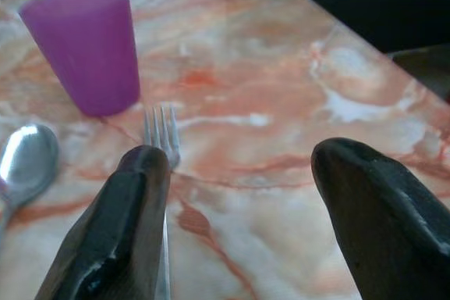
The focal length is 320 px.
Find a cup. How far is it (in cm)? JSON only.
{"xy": [79, 24], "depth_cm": 19.0}
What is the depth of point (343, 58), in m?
0.28
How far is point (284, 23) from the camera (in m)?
0.35
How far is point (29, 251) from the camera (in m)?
0.16
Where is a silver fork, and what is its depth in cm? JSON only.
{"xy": [163, 136], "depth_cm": 22.1}
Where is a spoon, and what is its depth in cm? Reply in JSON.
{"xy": [26, 163], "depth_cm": 19.4}
